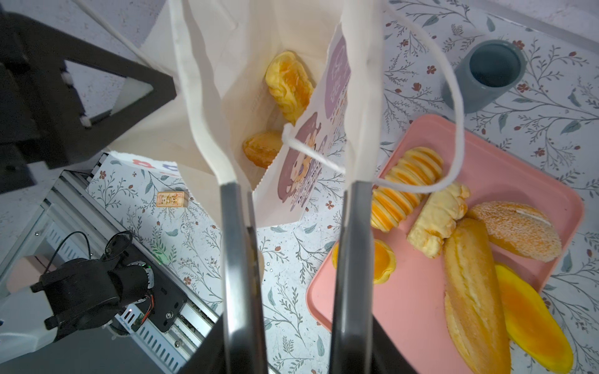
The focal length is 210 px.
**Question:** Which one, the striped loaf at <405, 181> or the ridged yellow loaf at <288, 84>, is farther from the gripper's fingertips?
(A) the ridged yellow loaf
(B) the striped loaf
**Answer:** B

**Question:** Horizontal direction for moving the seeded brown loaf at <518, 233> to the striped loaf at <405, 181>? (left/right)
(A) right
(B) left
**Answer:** B

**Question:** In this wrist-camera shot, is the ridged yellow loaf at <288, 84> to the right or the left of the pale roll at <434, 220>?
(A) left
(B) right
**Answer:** A

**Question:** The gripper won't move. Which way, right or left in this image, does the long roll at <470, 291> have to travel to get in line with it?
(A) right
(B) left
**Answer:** B

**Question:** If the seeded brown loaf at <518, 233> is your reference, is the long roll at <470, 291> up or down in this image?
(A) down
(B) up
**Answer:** A

